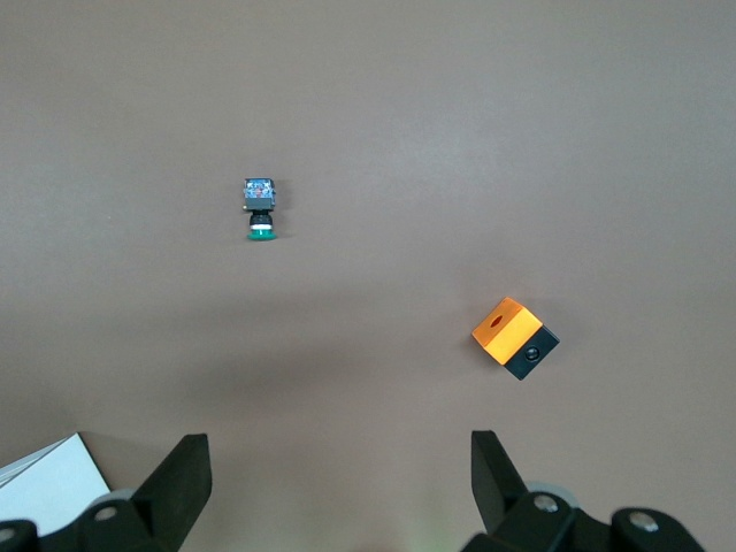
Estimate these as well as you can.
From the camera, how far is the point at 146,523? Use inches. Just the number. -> 4.4
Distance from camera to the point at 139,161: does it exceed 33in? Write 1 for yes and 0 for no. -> 0
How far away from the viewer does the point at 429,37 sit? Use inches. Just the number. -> 22.4
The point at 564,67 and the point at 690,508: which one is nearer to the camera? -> point at 564,67
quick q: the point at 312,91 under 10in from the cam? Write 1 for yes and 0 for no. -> 0
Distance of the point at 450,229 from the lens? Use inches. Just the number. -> 23.8
